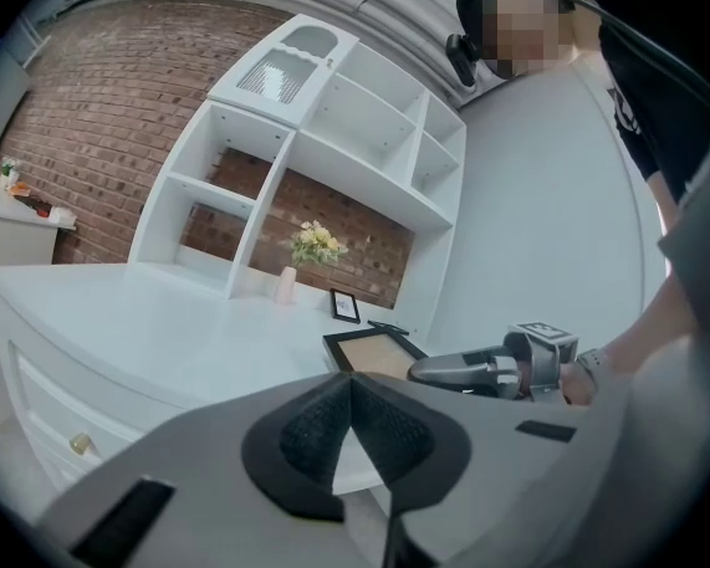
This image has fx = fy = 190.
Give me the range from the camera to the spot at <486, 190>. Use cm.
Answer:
Its depth is about 89.5 centimetres.
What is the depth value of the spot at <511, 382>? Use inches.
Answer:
Approximately 5.7 inches.
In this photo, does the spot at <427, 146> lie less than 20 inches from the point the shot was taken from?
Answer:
no
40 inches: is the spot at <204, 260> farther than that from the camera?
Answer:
no
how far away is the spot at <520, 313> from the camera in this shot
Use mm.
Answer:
Close to 641 millimetres.
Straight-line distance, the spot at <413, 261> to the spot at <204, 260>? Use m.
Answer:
I'd say 0.872 metres.
